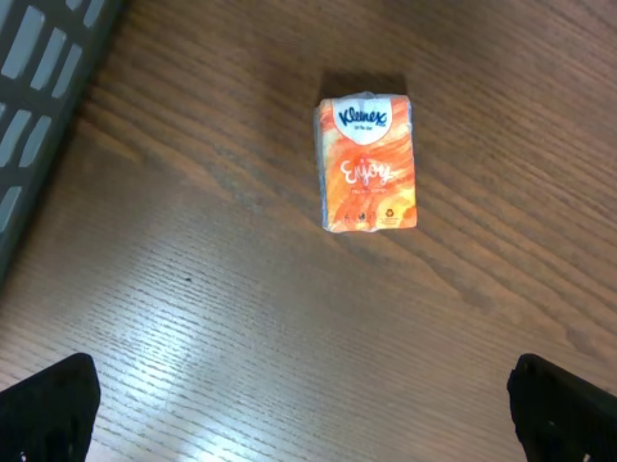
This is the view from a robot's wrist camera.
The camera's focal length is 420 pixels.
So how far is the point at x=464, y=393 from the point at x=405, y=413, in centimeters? 4.3
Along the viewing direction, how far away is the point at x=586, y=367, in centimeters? 29.0
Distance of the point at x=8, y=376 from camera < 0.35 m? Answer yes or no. Yes
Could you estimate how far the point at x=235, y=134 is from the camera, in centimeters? 25.0
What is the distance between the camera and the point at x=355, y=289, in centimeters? 26.7
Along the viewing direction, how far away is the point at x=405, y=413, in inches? 11.0
